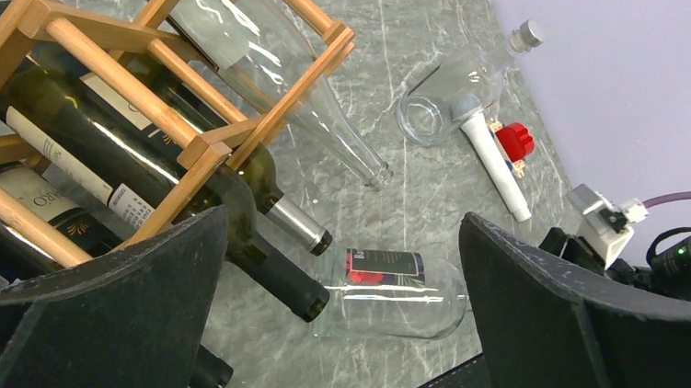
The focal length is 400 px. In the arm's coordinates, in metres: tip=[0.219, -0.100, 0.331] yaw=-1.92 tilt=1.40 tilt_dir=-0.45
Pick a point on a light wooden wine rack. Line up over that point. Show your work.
Light wooden wine rack: at (39, 19)
Spot straight below the gripper: (195, 315)
Error right in the picture: about -0.138 m
Error up in the picture: about 0.107 m
Picture right, in the arm's axes = (cos(yaw), sin(yaw)) = (cos(-1.92), sin(-1.92)) = (-0.342, -0.940)
Picture up, in the arm's axes = (-sin(yaw), cos(yaw)) = (0.940, -0.342)
Move = error right * picture right + error up * picture up = -0.138 * (-0.342, -0.940) + 0.107 * (0.940, -0.342) = (0.148, 0.093) m
Goal = tip + move = (0.219, -0.100) + (0.148, 0.093) = (0.367, -0.007) m
Distance to move = sqrt(0.148^2 + 0.093^2) = 0.175 m
Already lined up (within 0.02 m)? 0.175 >= 0.02, so no
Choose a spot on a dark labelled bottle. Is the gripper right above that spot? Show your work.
Dark labelled bottle: at (82, 135)
Spot straight below the gripper: (195, 315)
Error right in the picture: about -0.112 m
Error up in the picture: about 0.076 m
Picture right, in the arm's axes = (cos(yaw), sin(yaw)) = (cos(-1.92), sin(-1.92)) = (-0.342, -0.940)
Picture up, in the arm's axes = (-sin(yaw), cos(yaw)) = (0.940, -0.342)
Move = error right * picture right + error up * picture up = -0.112 * (-0.342, -0.940) + 0.076 * (0.940, -0.342) = (0.110, 0.079) m
Goal = tip + move = (0.219, -0.100) + (0.110, 0.079) = (0.329, -0.021) m
Distance to move = sqrt(0.110^2 + 0.079^2) = 0.135 m
Lined up (within 0.02 m)? 0.135 >= 0.02, so no
